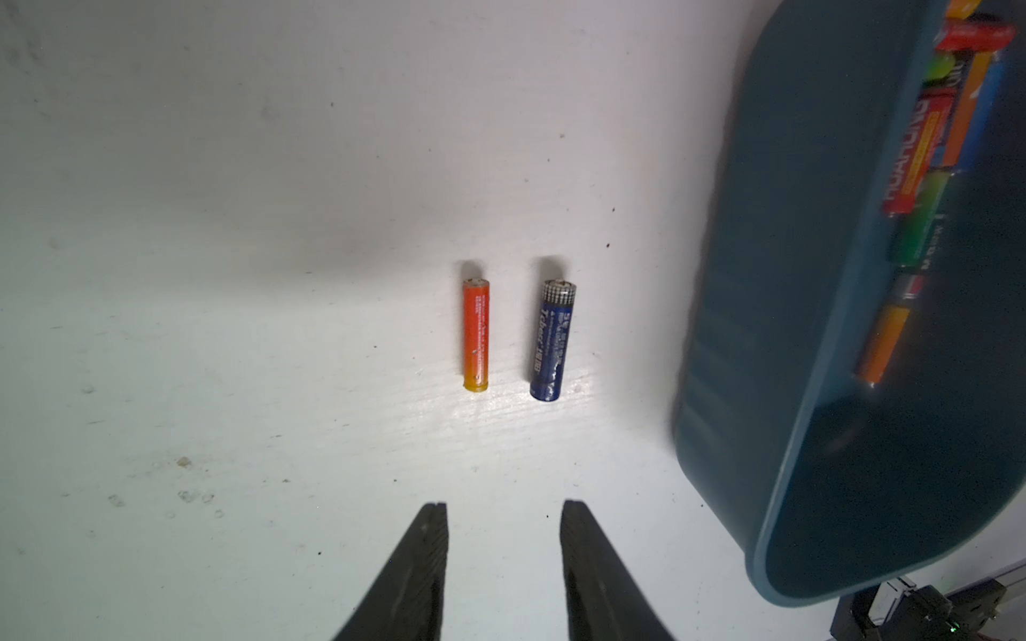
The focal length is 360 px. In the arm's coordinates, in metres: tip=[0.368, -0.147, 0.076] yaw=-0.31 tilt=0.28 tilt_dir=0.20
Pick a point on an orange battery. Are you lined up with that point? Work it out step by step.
Orange battery: pixel (475, 335)
Where the gripper would land: (471, 389)
Offset right in the picture ≈ 0.002 m
Offset up in the picture ≈ 0.027 m
Picture right, in the arm's axes = (cos(yaw), sin(yaw)) = (cos(-0.31), sin(-0.31)) = (0.952, -0.305)
Picture up, in the arm's axes = (-sin(yaw), cos(yaw)) = (0.305, 0.952)
Move = offset right · picture right + offset up · picture up = 0.002 · (0.952, -0.305) + 0.027 · (0.305, 0.952) = (0.010, 0.025) m
Goal = tip + move = (0.368, -0.147) + (0.010, 0.025) = (0.378, -0.122) m
Length of the move = √(0.010² + 0.025²) = 0.027 m
Lined up (within 0.02 m)? 0.027 ≥ 0.02, so no
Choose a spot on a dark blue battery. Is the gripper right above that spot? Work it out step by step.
Dark blue battery: pixel (552, 341)
Where the gripper would land: (471, 389)
Offset right in the picture ≈ 0.032 m
Offset up in the picture ≈ 0.023 m
Picture right, in the arm's axes = (cos(yaw), sin(yaw)) = (cos(-0.31), sin(-0.31)) = (0.952, -0.305)
Picture up, in the arm's axes = (-sin(yaw), cos(yaw)) = (0.305, 0.952)
Move = offset right · picture right + offset up · picture up = 0.032 · (0.952, -0.305) + 0.023 · (0.305, 0.952) = (0.037, 0.012) m
Goal = tip + move = (0.368, -0.147) + (0.037, 0.012) = (0.405, -0.135) m
Length of the move = √(0.037² + 0.012²) = 0.039 m
Lined up (within 0.02 m)? 0.039 ≥ 0.02, so no
